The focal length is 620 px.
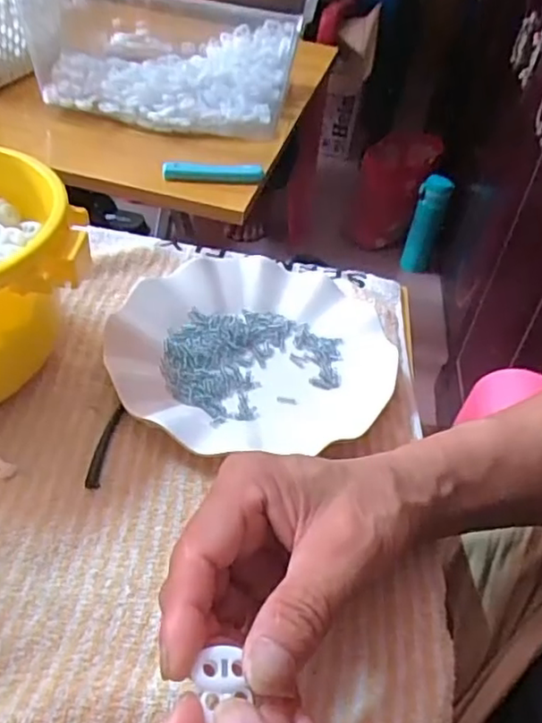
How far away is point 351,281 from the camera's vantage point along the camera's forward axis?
0.503 meters

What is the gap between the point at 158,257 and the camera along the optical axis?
494 mm

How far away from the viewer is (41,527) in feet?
1.024

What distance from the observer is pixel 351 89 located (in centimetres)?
169.0

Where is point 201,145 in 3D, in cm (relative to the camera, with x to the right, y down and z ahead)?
(-7.5, -23.5, 67.3)

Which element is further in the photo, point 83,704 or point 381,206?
point 381,206

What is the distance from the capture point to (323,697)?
0.269 meters

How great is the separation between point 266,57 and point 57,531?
0.687m

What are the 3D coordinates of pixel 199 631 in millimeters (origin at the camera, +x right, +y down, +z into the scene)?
(-25, 95, 220)

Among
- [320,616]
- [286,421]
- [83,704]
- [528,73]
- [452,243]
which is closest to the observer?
[320,616]

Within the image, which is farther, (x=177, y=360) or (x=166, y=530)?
(x=177, y=360)

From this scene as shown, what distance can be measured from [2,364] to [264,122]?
0.487 metres

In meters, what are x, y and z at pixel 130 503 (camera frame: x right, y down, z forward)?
(-0.075, 0.075, 0.330)

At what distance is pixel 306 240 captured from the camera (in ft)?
5.256

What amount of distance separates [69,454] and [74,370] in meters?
0.065

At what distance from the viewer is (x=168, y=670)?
21.3cm

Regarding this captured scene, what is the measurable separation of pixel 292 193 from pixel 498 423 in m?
1.263

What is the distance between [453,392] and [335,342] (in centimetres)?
65.8

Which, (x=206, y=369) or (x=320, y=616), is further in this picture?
(x=206, y=369)

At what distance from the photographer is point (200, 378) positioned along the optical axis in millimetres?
391

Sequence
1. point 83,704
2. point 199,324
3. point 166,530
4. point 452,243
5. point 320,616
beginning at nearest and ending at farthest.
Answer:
point 320,616 → point 83,704 → point 166,530 → point 199,324 → point 452,243

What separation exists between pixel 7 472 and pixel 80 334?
117 mm

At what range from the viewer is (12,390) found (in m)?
0.356
